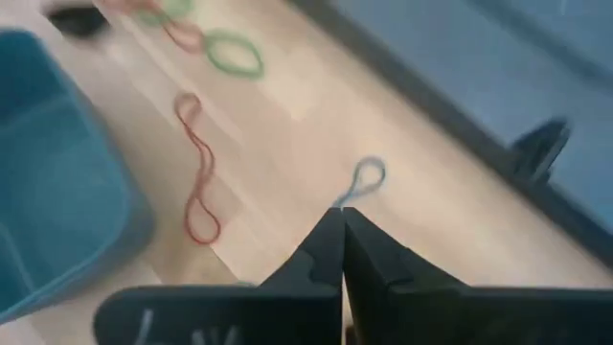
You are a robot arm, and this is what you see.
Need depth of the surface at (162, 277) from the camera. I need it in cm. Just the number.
26.4
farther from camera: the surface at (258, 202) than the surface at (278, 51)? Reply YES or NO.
NO
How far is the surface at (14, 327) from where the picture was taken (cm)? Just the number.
24.6
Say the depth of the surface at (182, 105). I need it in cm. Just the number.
31.5
